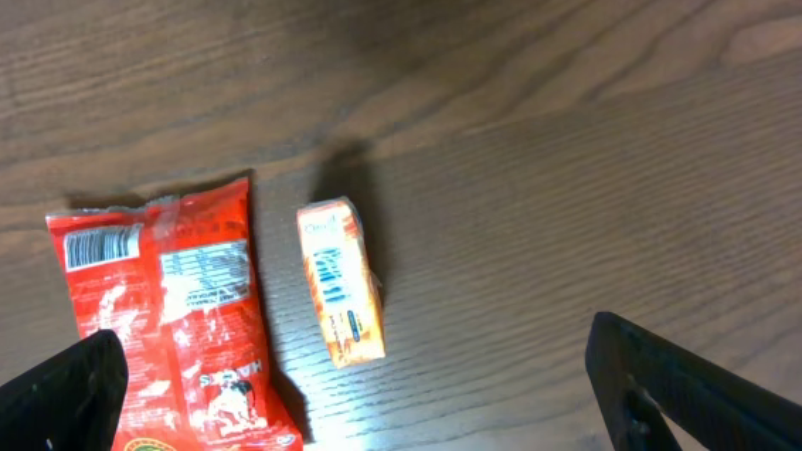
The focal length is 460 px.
In the real world, how long is the orange box at x=337, y=271 in mm?
Answer: 76 mm
For a two-finger grasp, how wide is the orange box at x=337, y=271 in mm?
Answer: 28 mm
What's the overall length of the white barcode label at x=98, y=246 in mm?
Answer: 39 mm
Work out how far the orange box at x=337, y=271 is from the camera's viewpoint. Give it in mm.
Answer: 208 mm
how far away is the red pouch at x=155, y=258 from the white barcode label at x=98, y=246
Give it in mm.
Answer: 32 mm
Find the depth of the red pouch at x=155, y=258. Give it in mm.
Answer: 232 mm
